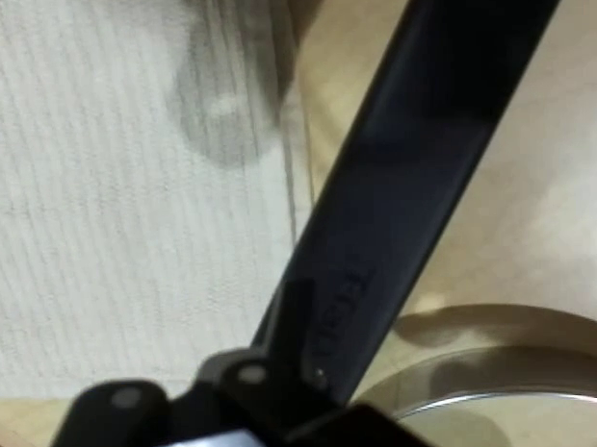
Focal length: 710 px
Quick one: pixel (x=445, y=87) or pixel (x=461, y=247), which is farther out from the camera? Pixel (x=461, y=247).
Depth of pixel (x=548, y=309) from the viewer? Roughly is fine. 266 mm.
What's the distance from my viewpoint to pixel (x=442, y=312)? Roughly is fine. 275 mm.
distance from camera to pixel (x=385, y=372)? Roughly is fine. 294 mm.
For this photo, is pixel (x=116, y=44) or pixel (x=382, y=336) closer to the camera? Pixel (x=382, y=336).
What's the spatial distance between pixel (x=445, y=87) and pixel (x=548, y=309)? Roughly is fine. 130 mm.
